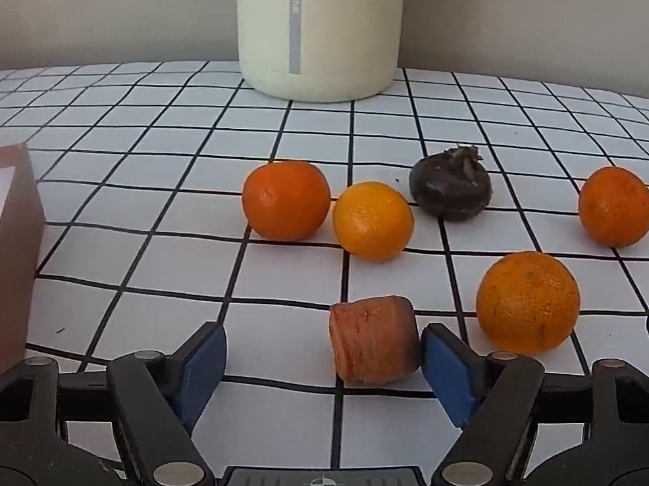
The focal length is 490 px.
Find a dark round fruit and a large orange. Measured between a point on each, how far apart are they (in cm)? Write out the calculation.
Dark round fruit: at (449, 185), depth ~ 23.9 cm
Large orange: at (526, 295), depth ~ 16.1 cm
Offset in the image plane ~ 4.3 cm
Depth offset = 23.9 - 16.1 = 7.8 cm
Total distance = sqrt(offset in the image plane**2 + depth offset**2) = sqrt(4.3**2 + 7.8**2) = 8.9 cm
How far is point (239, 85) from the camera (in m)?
0.406
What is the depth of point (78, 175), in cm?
27.8
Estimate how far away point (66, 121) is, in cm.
34.6
